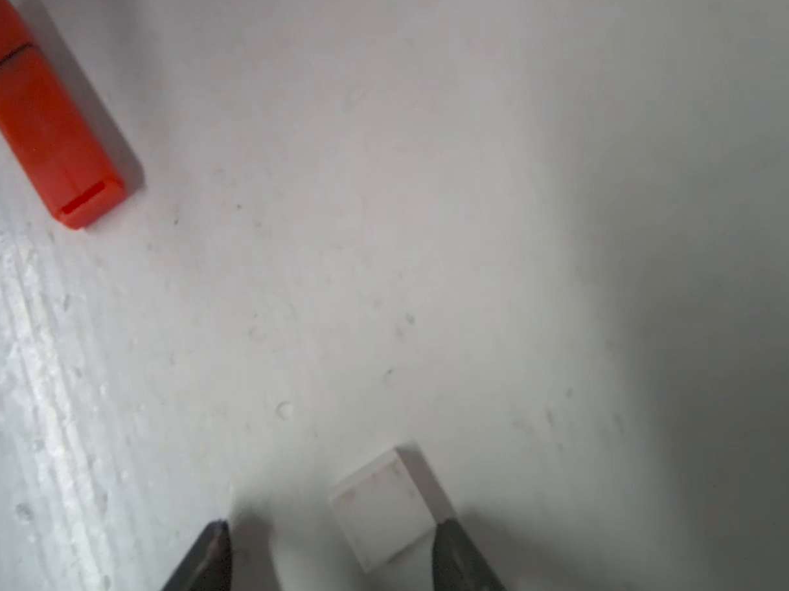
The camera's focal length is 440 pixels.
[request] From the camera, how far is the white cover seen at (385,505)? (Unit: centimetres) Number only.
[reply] 9.7
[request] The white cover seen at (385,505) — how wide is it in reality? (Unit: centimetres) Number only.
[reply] 1.9
